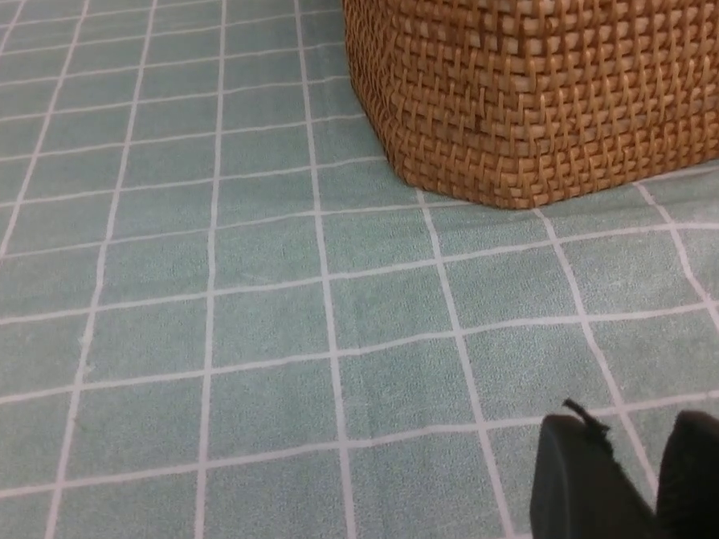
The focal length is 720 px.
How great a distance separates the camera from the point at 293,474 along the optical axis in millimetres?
237

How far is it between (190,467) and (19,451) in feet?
0.203

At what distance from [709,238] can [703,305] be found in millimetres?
39

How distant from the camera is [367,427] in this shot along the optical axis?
0.814 ft

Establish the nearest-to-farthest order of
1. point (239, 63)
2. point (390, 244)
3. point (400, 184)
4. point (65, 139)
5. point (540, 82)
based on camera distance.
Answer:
1. point (540, 82)
2. point (390, 244)
3. point (400, 184)
4. point (65, 139)
5. point (239, 63)

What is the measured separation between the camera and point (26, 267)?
31.4 cm

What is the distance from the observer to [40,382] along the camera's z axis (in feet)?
0.883

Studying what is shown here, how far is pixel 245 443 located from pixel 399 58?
16.5 centimetres

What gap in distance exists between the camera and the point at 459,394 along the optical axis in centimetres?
25.6

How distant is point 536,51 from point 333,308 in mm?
123

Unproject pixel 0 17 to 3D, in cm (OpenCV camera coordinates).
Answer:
(-24.6, -17.3, 49.7)

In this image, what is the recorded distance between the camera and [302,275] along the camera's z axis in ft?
0.990

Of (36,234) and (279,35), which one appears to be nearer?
(36,234)

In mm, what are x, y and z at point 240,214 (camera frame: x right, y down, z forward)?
(-55, -25, 332)

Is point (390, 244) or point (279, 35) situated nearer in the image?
point (390, 244)

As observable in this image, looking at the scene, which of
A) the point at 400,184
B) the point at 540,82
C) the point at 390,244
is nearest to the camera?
the point at 540,82

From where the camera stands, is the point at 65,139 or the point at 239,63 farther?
the point at 239,63

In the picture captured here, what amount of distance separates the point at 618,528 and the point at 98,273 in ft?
0.885

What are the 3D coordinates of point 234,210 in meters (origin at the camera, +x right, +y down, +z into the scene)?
(-0.058, -0.027, 0.334)

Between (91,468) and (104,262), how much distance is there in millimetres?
103

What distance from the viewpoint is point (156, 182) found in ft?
1.155

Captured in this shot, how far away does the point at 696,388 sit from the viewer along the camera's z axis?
0.253 metres

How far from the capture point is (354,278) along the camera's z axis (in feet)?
0.979
